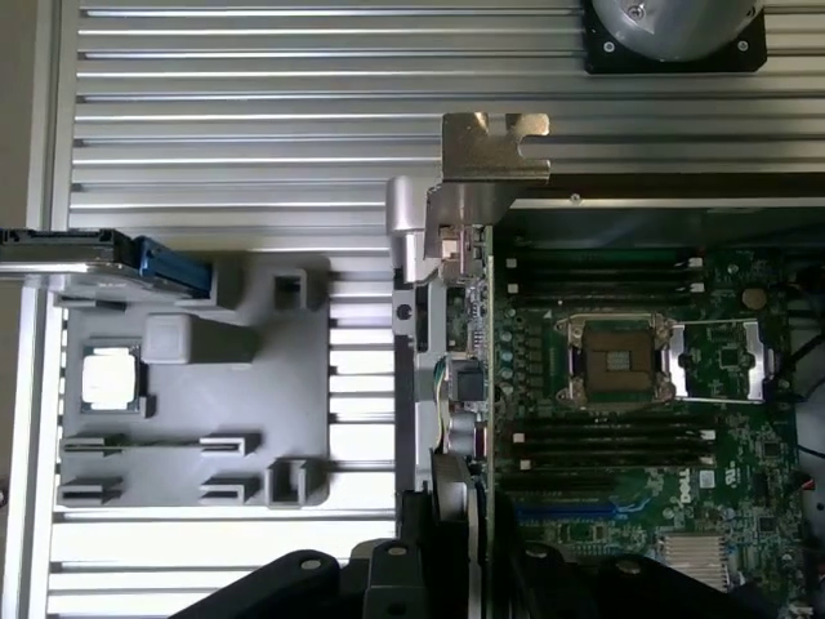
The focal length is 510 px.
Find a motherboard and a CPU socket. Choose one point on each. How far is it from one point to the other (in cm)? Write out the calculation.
Motherboard: at (642, 428), depth ≈ 40.2 cm
CPU socket: at (616, 360), depth ≈ 40.8 cm
Difference in the image plane ≈ 5.7 cm
Depth difference = 40.8 - 40.2 = 0.6 cm
Straight-line distance = √(difference in the image plane² + depth difference²) = √(5.7² + 0.6²) = 5.7 cm
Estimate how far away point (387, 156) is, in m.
0.45
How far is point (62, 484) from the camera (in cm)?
39.7
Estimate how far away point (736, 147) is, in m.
0.45
